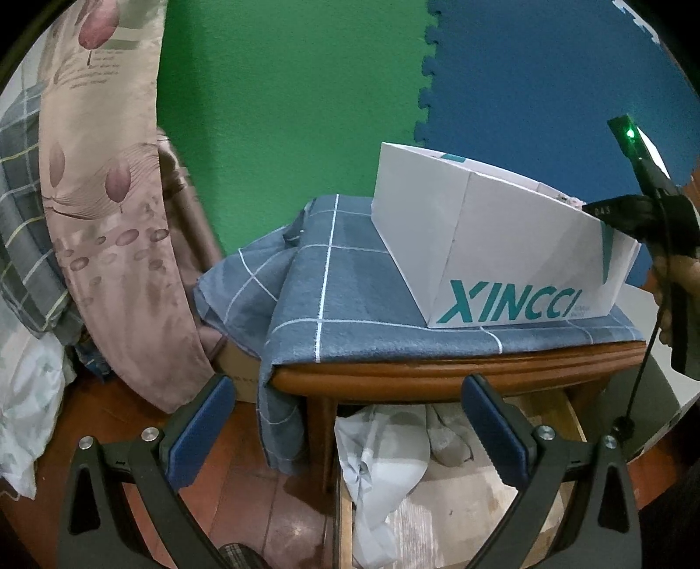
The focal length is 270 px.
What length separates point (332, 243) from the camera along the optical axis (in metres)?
0.293

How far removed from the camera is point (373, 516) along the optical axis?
0.668 ft

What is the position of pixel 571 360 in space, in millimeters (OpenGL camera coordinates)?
(198, -57, -175)

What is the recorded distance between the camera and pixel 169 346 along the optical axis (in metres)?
0.455

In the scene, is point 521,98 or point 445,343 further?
point 521,98

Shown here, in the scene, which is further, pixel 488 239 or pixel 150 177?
pixel 150 177

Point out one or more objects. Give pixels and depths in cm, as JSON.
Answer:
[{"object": "table", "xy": [438, 377], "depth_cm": 16.7}]

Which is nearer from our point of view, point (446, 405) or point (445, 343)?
point (445, 343)

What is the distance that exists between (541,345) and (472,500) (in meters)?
0.242

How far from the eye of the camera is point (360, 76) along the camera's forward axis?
1.288 ft

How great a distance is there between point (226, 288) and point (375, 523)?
0.437 metres

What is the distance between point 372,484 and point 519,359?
0.574ft

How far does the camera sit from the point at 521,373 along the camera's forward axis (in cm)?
17.2

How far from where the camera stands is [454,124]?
16.84 inches

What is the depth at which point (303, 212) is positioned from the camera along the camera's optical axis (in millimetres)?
474

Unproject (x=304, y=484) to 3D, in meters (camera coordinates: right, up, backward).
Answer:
(-0.094, -0.397, -0.467)

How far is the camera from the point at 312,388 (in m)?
0.163

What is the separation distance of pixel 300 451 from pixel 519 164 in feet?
2.165
